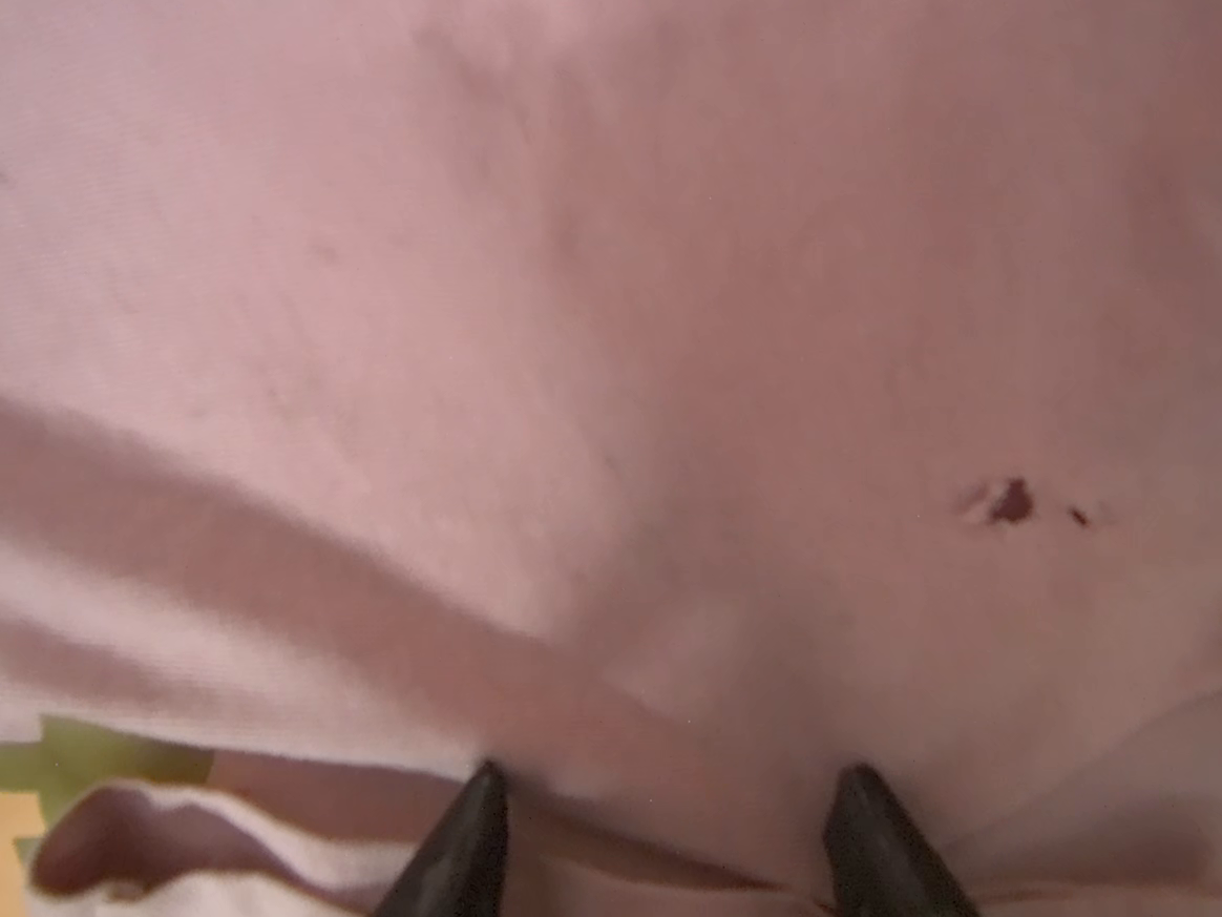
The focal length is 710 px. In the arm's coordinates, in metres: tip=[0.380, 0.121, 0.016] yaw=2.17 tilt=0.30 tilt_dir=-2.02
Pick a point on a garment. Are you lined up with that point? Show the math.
Garment: pixel (664, 273)
Going straight down, the gripper lands at: (661, 812)
Gap right in the image ≈ 0.000 m
Gap up in the image ≈ 0.066 m
Image right, in the arm's axes = (cos(yaw), sin(yaw)) = (cos(2.17), sin(2.17)) = (-0.564, 0.826)
Image up, in the arm's axes = (-sin(yaw), cos(yaw)) = (-0.826, -0.564)
Move = gap right × image right + gap up × image up = 0.000 × (-0.564, 0.826) + 0.066 × (-0.826, -0.564) = (-0.055, -0.037) m
Goal = tip + move = (0.380, 0.121) + (-0.055, -0.037) = (0.325, 0.084) m
Distance to move = √((-0.055)² + (-0.037)²) = 0.066 m
Lined up (within 0.02 m)? 0.066 ≥ 0.02, so no
